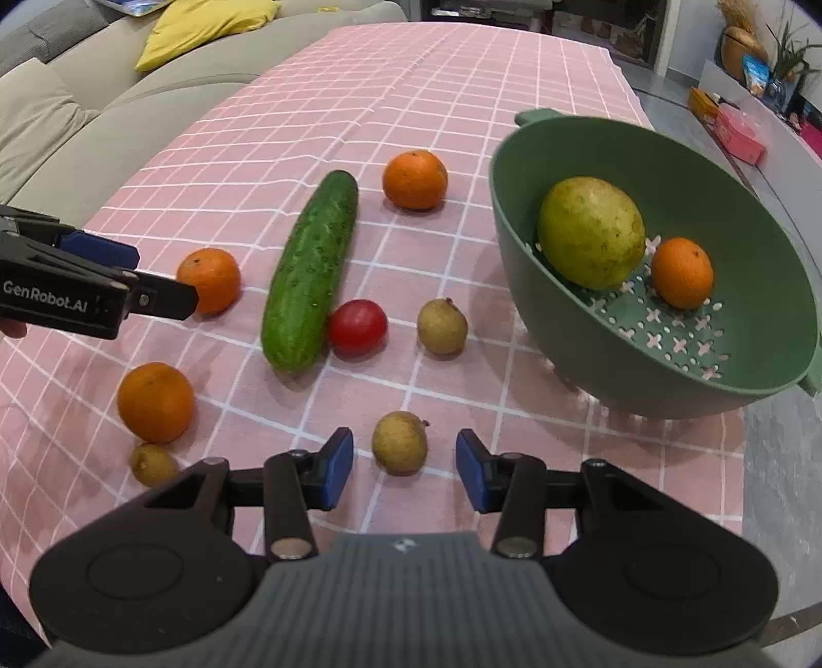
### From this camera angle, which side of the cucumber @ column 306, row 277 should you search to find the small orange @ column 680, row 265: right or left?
Right.

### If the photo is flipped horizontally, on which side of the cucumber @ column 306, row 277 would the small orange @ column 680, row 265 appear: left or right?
Left.

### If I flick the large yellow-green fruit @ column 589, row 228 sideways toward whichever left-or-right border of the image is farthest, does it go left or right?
Left.

